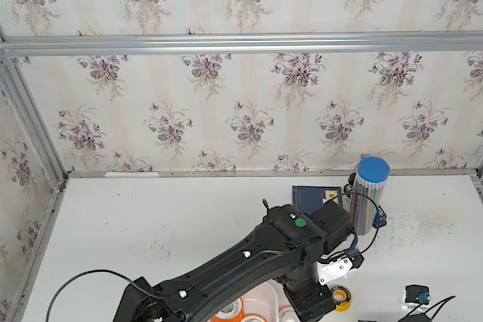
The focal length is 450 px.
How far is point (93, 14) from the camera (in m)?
0.942
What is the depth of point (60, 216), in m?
1.144
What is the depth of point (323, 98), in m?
1.114
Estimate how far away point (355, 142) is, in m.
1.221
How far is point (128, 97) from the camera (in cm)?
109.6
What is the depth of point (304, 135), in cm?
119.0
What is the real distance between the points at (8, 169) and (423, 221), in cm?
101.3
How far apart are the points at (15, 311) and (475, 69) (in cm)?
120.8
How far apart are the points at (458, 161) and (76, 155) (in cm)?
106.6
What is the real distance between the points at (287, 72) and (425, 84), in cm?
33.7
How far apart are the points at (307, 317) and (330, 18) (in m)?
0.638
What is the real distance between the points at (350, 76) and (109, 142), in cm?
64.7
